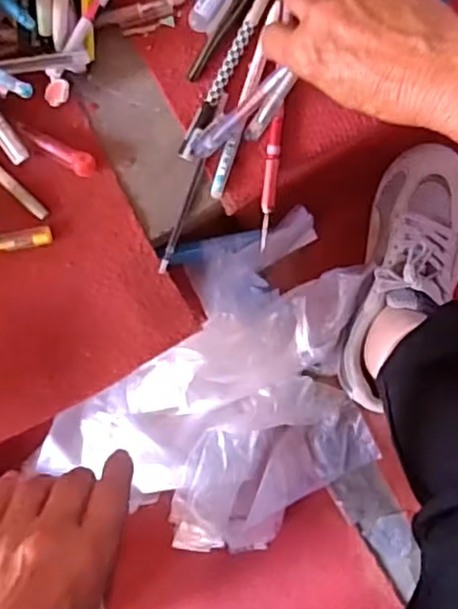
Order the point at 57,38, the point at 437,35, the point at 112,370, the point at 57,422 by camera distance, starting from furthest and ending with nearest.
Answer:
1. the point at 57,422
2. the point at 112,370
3. the point at 57,38
4. the point at 437,35

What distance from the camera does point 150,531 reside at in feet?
2.19

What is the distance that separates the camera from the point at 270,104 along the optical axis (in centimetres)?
39.0

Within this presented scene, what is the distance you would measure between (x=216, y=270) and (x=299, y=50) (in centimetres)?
27.5

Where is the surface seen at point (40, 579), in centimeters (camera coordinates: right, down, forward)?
(-8.1, 11.9, 28.9)

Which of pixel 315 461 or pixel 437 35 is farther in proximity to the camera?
pixel 315 461

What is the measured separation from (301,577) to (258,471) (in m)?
0.13

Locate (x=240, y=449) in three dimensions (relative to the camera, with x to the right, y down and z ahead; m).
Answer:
(0.012, 0.136, 0.607)

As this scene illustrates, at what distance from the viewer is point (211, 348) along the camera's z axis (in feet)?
1.84

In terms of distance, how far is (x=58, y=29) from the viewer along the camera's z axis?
40.0cm

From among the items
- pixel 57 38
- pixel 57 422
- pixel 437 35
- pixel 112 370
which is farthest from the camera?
pixel 57 422

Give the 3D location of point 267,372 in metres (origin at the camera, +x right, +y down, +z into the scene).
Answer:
(0.036, 0.063, 0.591)

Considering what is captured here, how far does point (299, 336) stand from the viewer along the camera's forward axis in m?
0.57

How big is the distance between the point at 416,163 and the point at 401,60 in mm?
278

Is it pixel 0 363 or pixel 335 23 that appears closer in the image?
pixel 335 23

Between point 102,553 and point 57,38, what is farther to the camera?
point 57,38

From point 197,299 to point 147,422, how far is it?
134 millimetres

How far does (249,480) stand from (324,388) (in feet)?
0.39

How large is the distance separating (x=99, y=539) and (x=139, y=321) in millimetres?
192

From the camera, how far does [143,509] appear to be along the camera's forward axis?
0.66 meters

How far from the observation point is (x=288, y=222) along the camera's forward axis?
1.938 feet

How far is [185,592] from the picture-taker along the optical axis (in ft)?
2.23

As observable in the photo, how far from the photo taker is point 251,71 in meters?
0.42
